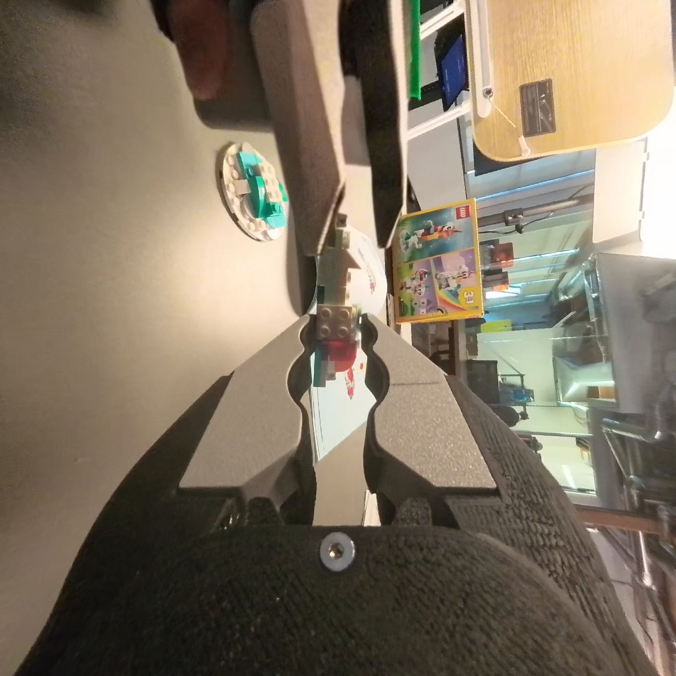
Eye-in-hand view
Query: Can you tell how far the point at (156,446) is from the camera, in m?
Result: 0.073 meters
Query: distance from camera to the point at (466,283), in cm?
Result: 48.4 centimeters
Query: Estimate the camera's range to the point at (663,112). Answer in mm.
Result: 380 millimeters
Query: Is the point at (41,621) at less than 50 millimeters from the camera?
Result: No
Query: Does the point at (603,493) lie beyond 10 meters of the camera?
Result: No
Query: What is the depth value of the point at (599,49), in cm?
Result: 39.1 centimeters
